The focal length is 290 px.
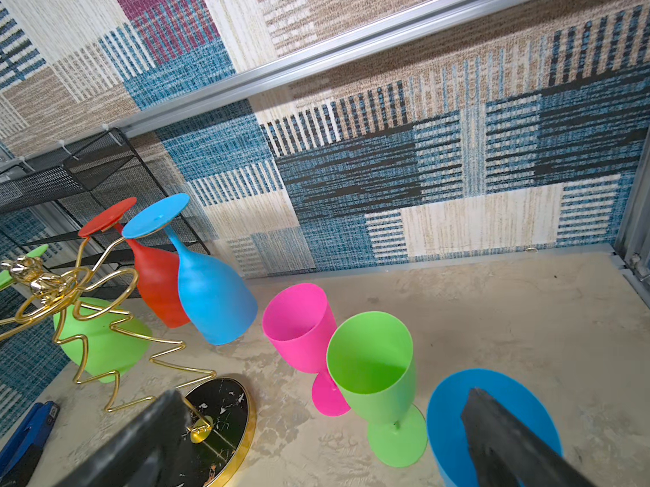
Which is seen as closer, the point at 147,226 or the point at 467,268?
the point at 147,226

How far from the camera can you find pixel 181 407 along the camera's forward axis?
0.308 feet

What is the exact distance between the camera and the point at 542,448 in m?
0.069

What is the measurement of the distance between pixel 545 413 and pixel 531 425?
13mm

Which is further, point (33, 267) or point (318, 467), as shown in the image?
point (318, 467)

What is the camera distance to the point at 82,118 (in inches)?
22.32

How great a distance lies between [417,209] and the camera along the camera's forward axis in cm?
54.6

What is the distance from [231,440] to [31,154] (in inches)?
26.62

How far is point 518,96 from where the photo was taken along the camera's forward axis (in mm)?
409

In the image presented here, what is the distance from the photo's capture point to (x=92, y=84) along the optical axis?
0.518 metres

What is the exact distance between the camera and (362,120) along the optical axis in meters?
0.473

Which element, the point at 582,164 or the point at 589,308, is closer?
the point at 589,308

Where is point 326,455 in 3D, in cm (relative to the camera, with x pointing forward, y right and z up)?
(37.1, 0.2, -25.4)

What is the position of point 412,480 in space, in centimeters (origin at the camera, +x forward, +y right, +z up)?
(32.6, 9.8, -25.0)

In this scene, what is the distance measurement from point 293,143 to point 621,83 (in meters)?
0.465

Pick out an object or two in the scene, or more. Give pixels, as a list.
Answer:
- standing blue glass (451, 423)

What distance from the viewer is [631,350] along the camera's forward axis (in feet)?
1.160

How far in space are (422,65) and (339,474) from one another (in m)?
0.516
